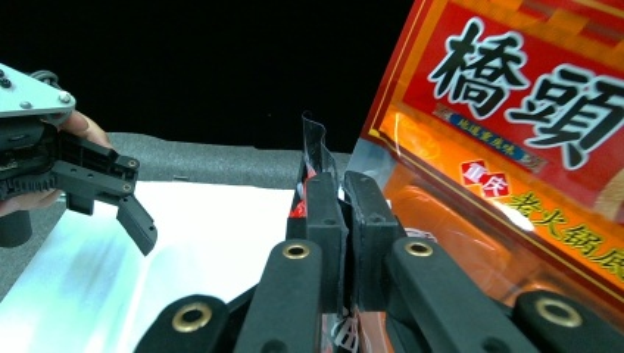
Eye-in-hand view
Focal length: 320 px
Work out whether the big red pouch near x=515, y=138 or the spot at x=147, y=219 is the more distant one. the spot at x=147, y=219
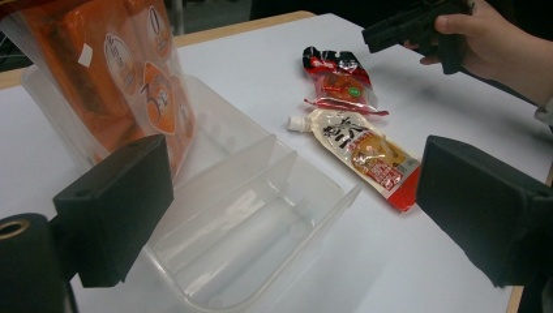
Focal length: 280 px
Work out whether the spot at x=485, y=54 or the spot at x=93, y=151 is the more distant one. the spot at x=485, y=54
